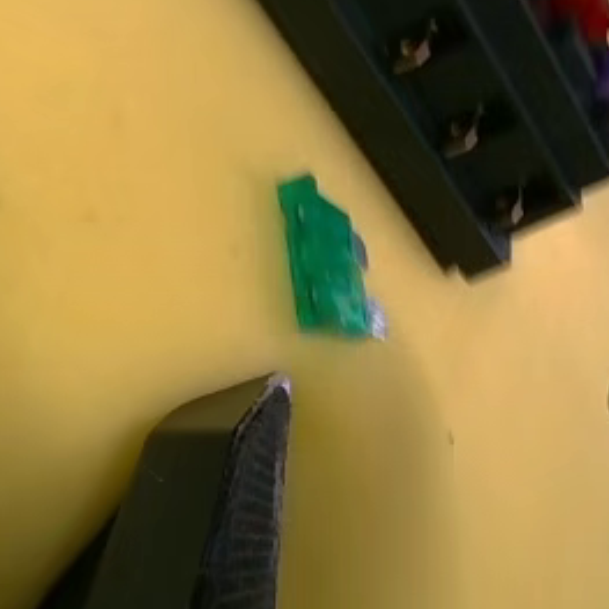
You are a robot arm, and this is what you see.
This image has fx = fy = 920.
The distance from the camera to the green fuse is twelve centimetres.
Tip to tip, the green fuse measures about two centimetres.
